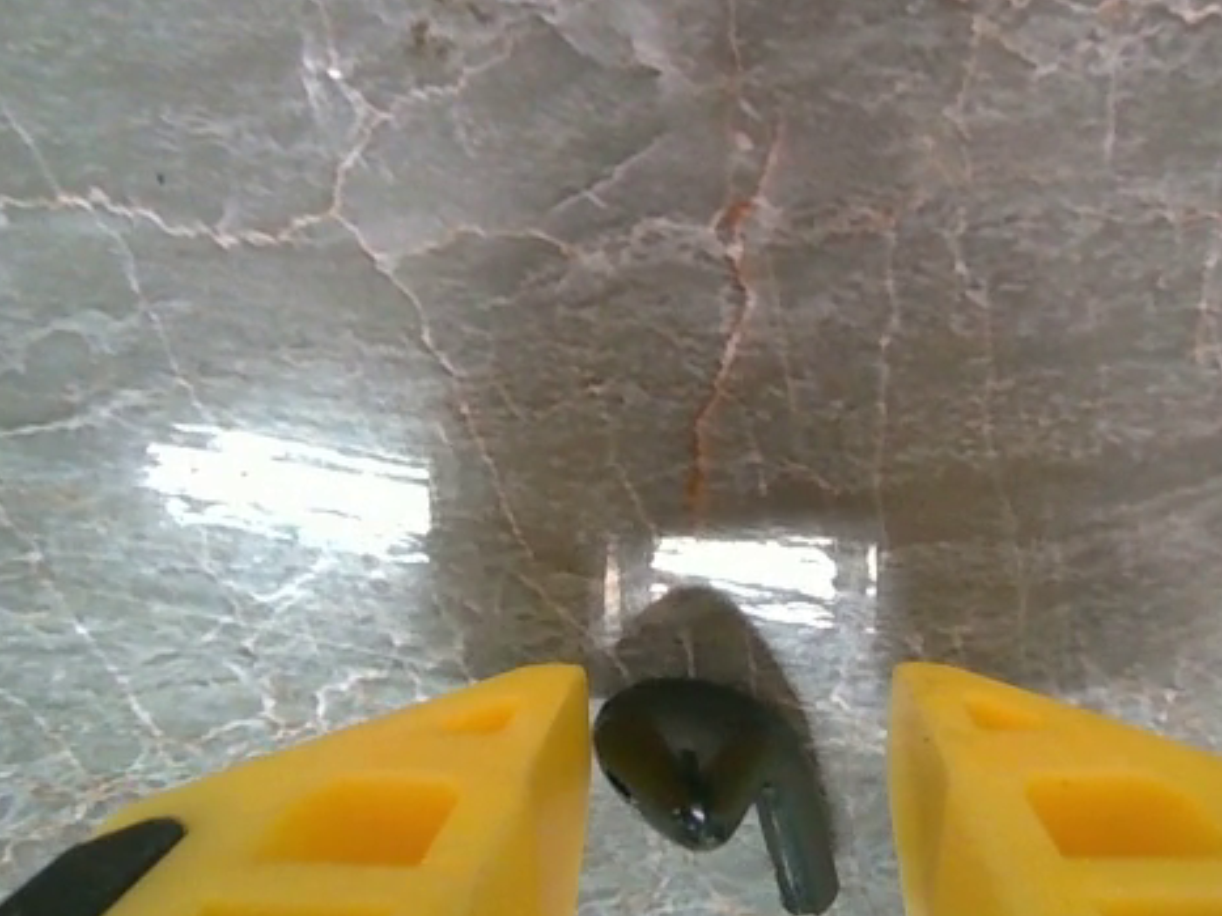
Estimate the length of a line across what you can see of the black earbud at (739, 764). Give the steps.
Actual size ≈ 1.5 cm
Edge pixels: (689, 848), (775, 705)
Size in pixels = √((775 − 689)² + (848 − 705)²) = 167 px
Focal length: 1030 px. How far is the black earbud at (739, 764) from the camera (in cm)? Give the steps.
Depth = focal length × actual size / size in pixels = 1030 × 1.5 / 167 = 9.3 cm
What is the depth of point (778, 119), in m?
0.079
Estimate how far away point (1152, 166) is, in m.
0.080
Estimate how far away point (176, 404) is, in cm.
8.9
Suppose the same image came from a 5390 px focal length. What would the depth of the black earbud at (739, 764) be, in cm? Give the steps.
Depth = focal length × actual size / size in pixels = 5390 × 1.5 / 167 = 48.4 cm
